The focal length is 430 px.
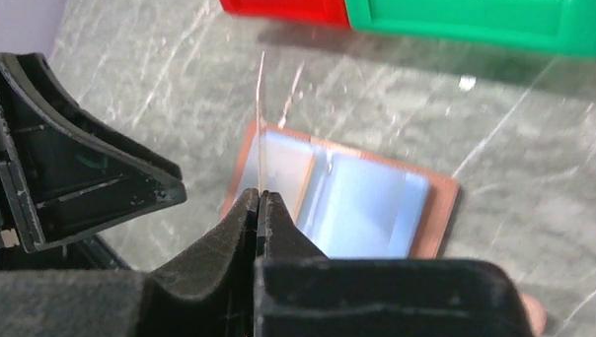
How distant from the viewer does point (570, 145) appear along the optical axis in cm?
19.4

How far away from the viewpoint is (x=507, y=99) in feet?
0.700

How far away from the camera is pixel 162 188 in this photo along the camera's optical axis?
25.3cm

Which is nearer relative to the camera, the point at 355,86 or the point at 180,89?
the point at 355,86

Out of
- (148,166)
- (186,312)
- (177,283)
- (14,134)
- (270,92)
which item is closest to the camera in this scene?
(186,312)

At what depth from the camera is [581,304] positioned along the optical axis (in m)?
0.183

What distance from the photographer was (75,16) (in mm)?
585

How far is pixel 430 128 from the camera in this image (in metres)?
0.235

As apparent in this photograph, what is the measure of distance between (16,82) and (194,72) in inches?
7.40

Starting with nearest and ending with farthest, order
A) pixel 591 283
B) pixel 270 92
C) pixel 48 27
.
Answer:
pixel 591 283
pixel 270 92
pixel 48 27

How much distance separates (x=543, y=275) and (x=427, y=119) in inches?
3.67

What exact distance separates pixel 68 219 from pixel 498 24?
23.8cm

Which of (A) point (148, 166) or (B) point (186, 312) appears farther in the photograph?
(A) point (148, 166)

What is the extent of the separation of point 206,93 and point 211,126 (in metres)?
0.034

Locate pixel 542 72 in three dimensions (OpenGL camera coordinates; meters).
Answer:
(0.116, 0.046, -0.205)

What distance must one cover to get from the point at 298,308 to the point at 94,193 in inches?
9.23

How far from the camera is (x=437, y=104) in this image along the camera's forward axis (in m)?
0.235

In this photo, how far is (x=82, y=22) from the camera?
0.564 metres

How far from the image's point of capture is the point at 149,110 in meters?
0.417

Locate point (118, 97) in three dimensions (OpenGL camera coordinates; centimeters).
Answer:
(-19.9, 7.9, -46.2)

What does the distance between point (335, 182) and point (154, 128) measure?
223 millimetres

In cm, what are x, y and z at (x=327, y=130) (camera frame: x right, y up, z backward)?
(1.8, 2.5, -27.8)

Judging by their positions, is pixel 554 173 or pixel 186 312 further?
pixel 554 173
